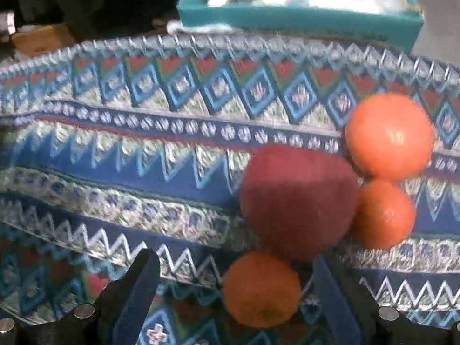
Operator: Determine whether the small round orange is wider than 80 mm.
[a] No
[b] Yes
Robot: a
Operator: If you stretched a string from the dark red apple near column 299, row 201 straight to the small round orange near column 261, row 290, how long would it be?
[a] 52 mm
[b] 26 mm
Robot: a
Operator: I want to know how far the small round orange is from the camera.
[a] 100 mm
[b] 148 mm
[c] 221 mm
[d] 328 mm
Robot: b
